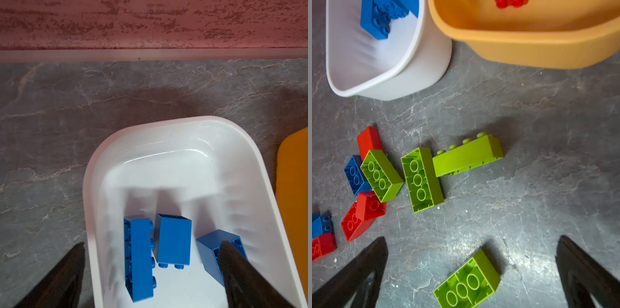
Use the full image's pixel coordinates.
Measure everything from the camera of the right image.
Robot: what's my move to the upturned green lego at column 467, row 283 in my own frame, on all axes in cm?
right: 0.0 cm, down: 9.0 cm and forward: 3.1 cm

